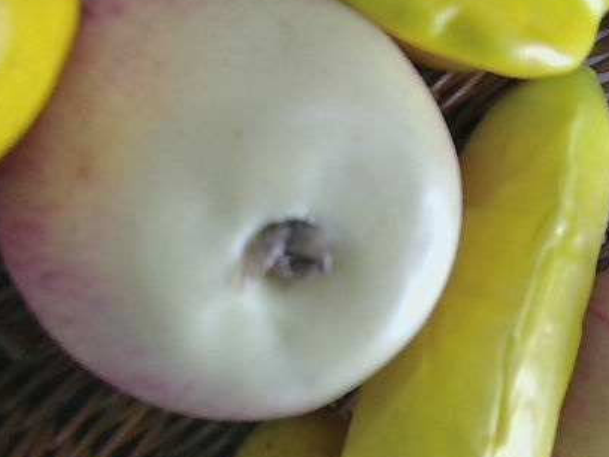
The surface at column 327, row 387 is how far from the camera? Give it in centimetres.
11.4 centimetres

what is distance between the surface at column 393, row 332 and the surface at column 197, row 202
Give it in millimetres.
40 millimetres

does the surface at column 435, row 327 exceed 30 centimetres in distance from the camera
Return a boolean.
false

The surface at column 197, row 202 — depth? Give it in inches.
3.9 inches

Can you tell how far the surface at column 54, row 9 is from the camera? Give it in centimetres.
9.3 centimetres

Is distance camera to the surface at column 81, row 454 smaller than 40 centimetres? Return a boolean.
true

